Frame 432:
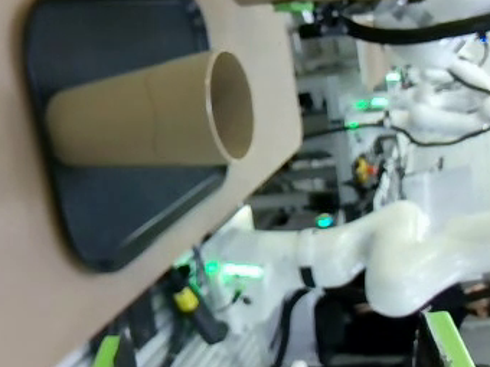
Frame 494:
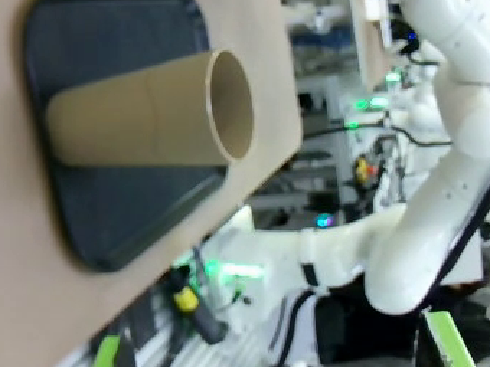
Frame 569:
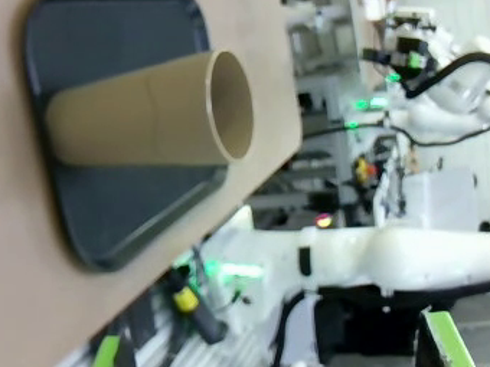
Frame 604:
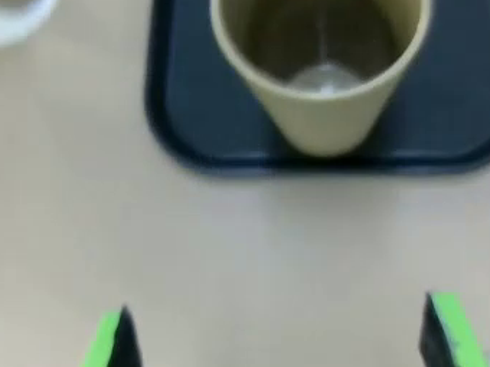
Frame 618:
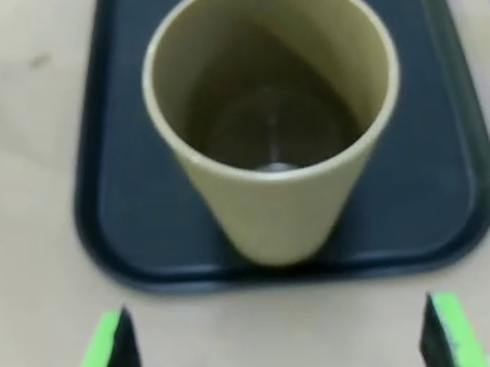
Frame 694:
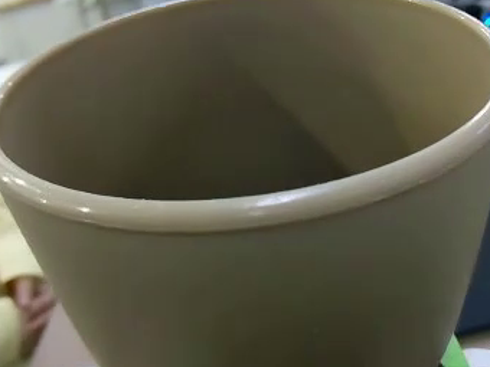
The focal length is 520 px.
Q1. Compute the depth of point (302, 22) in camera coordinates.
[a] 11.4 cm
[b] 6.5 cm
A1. a

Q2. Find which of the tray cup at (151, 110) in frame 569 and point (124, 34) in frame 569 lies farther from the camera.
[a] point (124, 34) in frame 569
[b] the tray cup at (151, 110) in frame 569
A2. a

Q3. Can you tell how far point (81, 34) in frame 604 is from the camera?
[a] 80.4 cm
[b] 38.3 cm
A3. b

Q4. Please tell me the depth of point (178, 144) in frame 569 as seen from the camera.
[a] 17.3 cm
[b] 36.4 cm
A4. b

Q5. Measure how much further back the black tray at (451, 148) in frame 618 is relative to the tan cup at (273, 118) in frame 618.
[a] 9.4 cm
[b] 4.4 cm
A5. b

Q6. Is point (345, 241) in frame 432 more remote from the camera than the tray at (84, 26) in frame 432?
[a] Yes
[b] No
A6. a

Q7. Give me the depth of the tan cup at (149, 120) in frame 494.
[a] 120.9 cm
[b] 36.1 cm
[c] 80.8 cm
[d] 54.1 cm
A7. b

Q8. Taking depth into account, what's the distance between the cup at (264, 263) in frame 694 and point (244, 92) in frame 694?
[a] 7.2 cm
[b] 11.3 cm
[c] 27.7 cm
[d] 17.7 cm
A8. a

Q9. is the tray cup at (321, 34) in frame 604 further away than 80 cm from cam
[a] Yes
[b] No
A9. b

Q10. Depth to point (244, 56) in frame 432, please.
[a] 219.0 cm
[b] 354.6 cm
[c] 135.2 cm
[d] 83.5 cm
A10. d

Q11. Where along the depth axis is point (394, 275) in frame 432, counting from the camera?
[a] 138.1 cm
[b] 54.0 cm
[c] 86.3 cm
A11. c

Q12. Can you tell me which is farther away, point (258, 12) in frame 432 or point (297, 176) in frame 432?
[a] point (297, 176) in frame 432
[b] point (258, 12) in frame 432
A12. a

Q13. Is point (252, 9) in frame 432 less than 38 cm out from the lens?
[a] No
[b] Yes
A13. a

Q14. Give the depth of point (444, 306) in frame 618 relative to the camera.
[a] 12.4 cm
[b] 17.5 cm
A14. a

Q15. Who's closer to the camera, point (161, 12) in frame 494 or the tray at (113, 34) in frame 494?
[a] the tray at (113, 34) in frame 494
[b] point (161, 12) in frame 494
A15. a

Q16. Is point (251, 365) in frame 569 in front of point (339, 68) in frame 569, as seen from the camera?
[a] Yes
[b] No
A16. a

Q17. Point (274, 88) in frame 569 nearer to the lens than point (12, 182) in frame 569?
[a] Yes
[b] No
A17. b

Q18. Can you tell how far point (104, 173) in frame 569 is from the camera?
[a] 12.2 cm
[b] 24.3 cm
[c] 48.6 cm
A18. c

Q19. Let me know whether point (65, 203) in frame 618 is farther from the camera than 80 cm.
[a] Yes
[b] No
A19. b

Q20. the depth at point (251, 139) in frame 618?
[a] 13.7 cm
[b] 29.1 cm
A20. b

